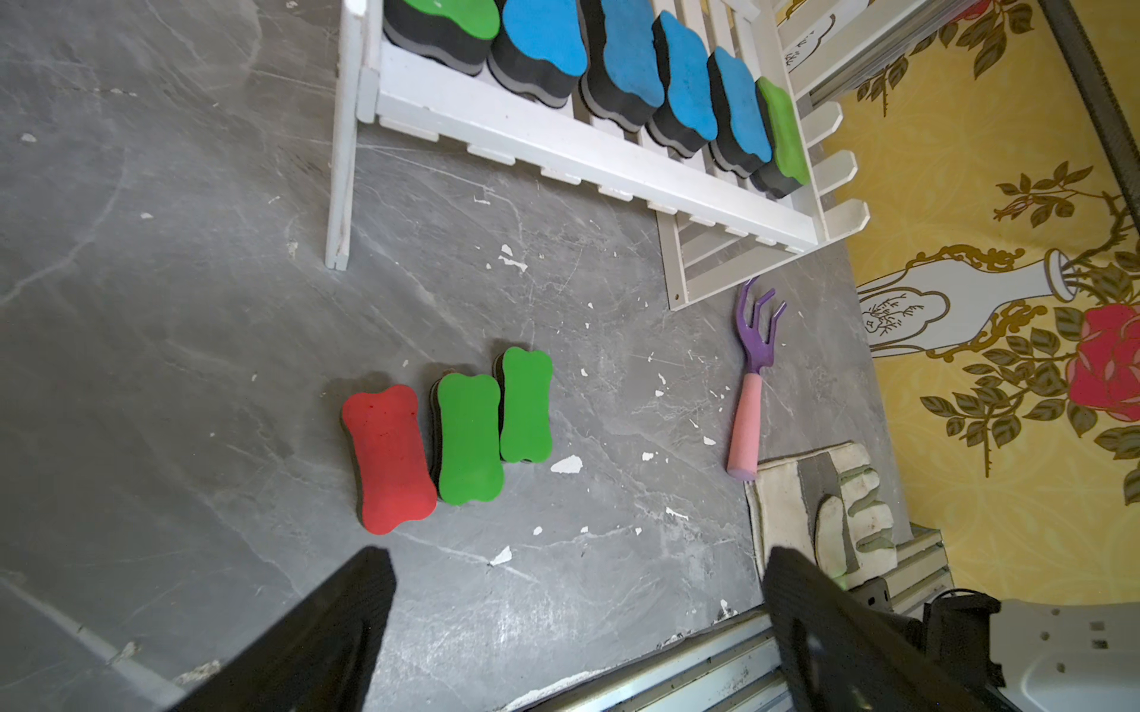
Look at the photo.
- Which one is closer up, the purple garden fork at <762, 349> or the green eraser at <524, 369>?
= green eraser
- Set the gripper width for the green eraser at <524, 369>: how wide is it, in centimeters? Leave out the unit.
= 3.2
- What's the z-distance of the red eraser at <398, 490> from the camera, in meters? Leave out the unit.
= 0.213
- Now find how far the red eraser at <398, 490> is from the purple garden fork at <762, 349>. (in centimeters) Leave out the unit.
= 38.6
